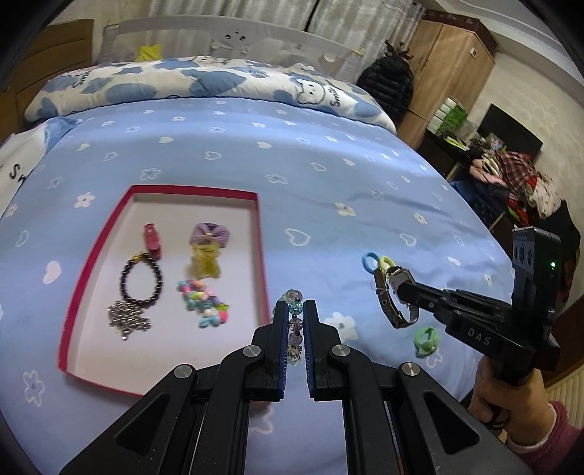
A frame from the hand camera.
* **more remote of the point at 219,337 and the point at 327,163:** the point at 327,163
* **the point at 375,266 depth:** 33.7 cm
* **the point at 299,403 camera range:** 17.7 cm
